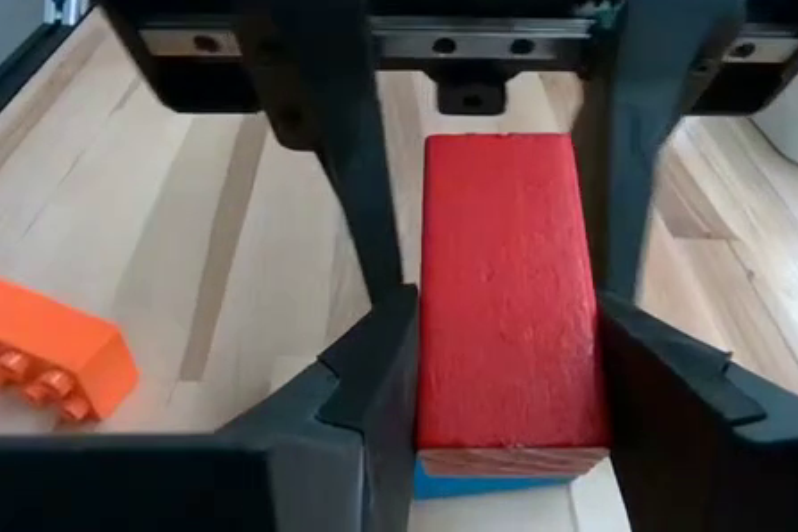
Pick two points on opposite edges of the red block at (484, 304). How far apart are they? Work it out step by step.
Real span ~ 2.9 cm
Endpoints: (422, 304), (595, 304)
Span in the image = 595 - 422 = 173 px
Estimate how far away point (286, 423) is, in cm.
6.0
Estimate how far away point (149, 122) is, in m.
0.324
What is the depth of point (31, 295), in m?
0.193
